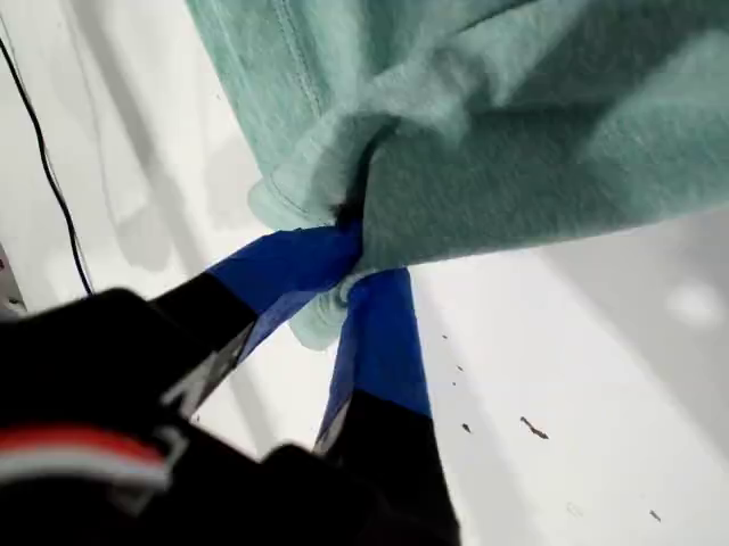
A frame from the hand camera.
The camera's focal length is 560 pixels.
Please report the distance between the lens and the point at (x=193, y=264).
Approximately 356 millimeters.
